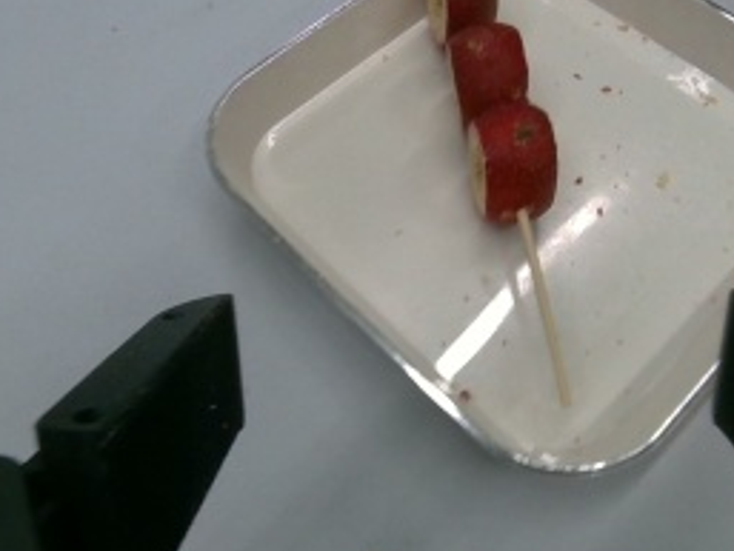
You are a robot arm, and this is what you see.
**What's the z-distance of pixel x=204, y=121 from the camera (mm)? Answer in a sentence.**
It's about 205 mm away.

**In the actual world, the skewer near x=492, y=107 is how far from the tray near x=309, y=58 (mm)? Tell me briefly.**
About 62 mm, straight-line.

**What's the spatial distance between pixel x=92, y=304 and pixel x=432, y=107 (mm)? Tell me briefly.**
Best guess: 117 mm.

